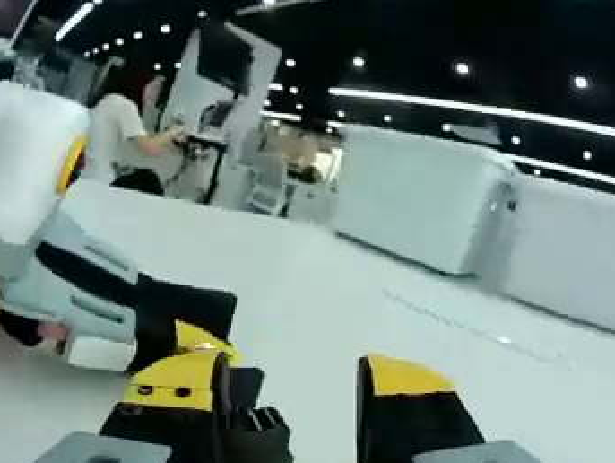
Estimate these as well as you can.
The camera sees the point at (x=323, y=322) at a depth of 14.1 in.
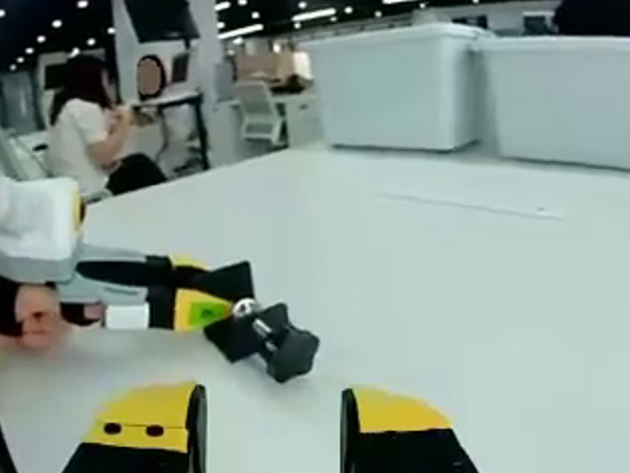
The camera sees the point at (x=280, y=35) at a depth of 199.5 in.
